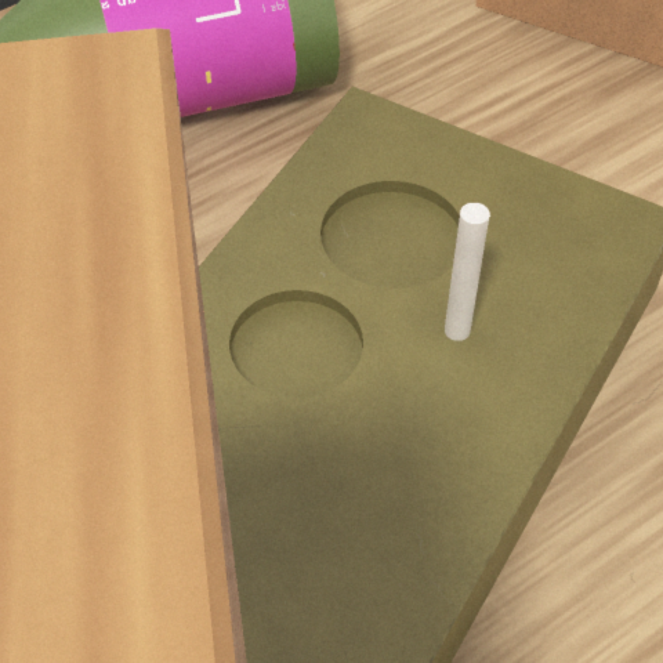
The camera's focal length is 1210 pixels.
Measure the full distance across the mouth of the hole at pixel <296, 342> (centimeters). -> 4 cm
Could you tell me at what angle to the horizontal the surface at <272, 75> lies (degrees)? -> 84°
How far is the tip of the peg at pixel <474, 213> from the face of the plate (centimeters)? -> 5 cm
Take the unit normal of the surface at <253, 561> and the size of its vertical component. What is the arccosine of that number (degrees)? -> 0°
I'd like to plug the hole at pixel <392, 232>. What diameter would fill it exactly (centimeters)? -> 4 cm
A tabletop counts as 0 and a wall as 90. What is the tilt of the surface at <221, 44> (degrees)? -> 64°
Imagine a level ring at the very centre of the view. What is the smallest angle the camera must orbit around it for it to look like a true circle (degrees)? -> 37°
